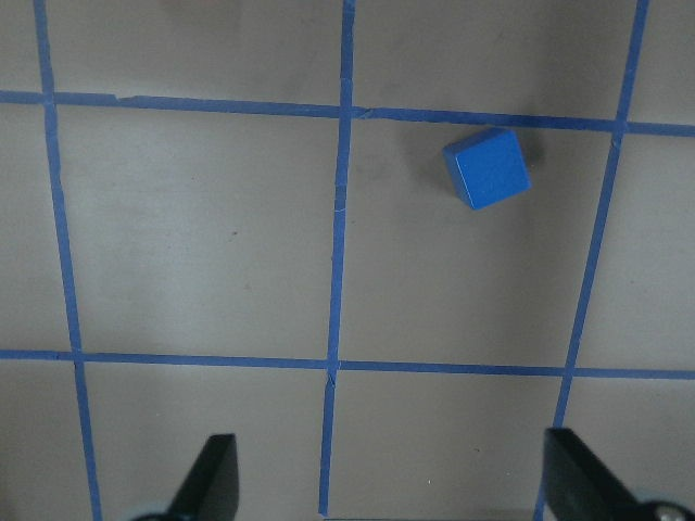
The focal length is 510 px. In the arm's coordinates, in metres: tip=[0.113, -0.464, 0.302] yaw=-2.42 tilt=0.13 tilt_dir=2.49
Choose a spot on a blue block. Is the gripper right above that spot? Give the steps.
Blue block: pixel (485, 165)
Going straight down, the gripper lands at: (354, 244)
Gap right in the image ≈ 0.101 m
Gap up in the image ≈ 0.071 m
Image right, in the arm's axes = (cos(yaw), sin(yaw)) = (cos(-2.42), sin(-2.42)) = (-0.751, -0.661)
Image up, in the arm's axes = (-sin(yaw), cos(yaw)) = (0.661, -0.751)
Move = gap right × image right + gap up × image up = 0.101 × (-0.751, -0.661) + 0.071 × (0.661, -0.751) = (-0.029, -0.120) m
New position = tip + move = (0.113, -0.464) + (-0.029, -0.120) = (0.084, -0.584) m
Length of the move = √((-0.029)² + (-0.120)²) = 0.123 m
Lined up (within 0.02 m)? 0.123 ≥ 0.02, so no
